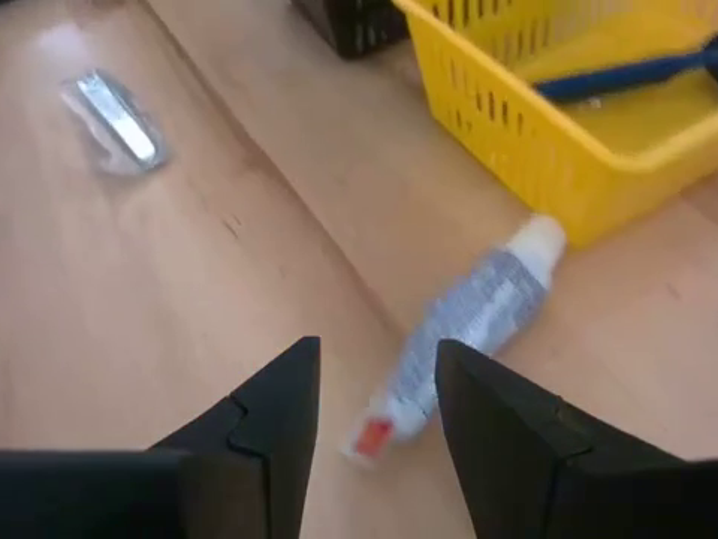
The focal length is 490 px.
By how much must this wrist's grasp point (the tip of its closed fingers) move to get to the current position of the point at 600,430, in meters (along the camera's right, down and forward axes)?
(0.026, 0.002, -0.043)

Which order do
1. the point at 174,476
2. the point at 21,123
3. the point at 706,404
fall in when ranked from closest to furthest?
the point at 174,476
the point at 706,404
the point at 21,123

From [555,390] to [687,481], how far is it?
0.372 feet

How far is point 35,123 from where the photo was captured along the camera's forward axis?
0.250 metres

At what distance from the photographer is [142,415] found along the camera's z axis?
0.157 meters

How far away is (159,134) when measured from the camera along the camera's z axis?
0.764 ft

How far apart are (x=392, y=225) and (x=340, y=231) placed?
0.067 ft

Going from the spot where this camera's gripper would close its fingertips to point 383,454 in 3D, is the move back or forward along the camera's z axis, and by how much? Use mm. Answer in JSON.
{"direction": "forward", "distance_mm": 34}

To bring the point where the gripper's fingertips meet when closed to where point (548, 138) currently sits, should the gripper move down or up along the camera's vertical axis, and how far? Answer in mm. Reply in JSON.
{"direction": "up", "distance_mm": 57}

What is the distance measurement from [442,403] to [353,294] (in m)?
0.077

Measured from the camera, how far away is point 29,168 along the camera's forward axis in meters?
0.231

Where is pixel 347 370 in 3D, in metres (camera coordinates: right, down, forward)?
(-0.004, 0.033, 0.158)

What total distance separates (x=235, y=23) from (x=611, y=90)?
20.3 cm

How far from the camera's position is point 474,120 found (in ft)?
0.582

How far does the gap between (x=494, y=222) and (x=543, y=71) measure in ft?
0.283

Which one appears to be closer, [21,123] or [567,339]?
[567,339]

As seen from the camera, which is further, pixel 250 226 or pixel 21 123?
pixel 21 123

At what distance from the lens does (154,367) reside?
166 mm

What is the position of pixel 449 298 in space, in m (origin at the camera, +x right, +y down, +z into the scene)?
(0.026, 0.009, 0.143)

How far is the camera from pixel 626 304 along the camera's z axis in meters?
0.160

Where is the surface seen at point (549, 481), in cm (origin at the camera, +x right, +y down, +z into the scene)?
(2.4, 2.7, 6.1)

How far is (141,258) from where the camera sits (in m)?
0.193

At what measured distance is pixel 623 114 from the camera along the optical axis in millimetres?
202

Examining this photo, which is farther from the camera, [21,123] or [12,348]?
[21,123]

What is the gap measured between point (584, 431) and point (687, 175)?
0.124 m

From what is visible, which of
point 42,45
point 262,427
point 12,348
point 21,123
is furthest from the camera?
point 42,45

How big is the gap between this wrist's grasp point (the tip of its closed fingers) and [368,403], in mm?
48
